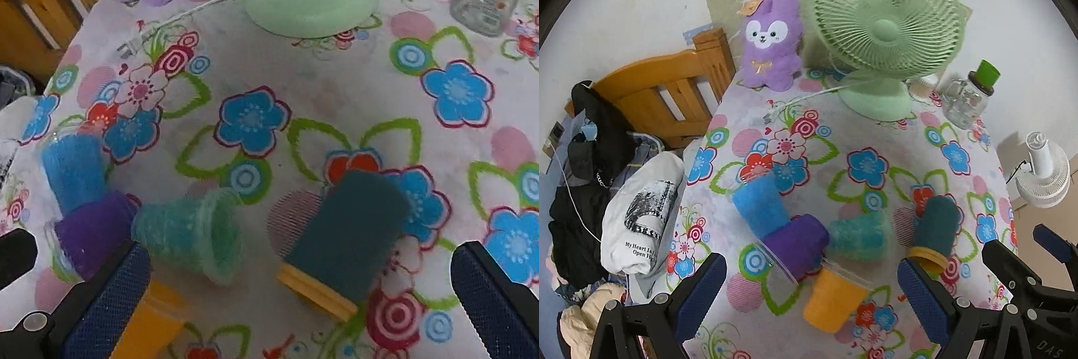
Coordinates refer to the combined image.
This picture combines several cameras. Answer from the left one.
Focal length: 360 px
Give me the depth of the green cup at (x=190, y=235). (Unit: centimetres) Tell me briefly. The camera sees the green cup at (x=190, y=235) at a depth of 24.6cm.
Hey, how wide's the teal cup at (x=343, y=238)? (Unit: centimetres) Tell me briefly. In reality, the teal cup at (x=343, y=238) is 6.6cm wide.
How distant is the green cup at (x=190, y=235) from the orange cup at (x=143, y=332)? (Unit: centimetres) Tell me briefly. Between the orange cup at (x=143, y=332) and the green cup at (x=190, y=235), the distance is 8.6cm.
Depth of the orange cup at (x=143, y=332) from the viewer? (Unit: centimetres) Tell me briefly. The orange cup at (x=143, y=332) sits 22.4cm from the camera.
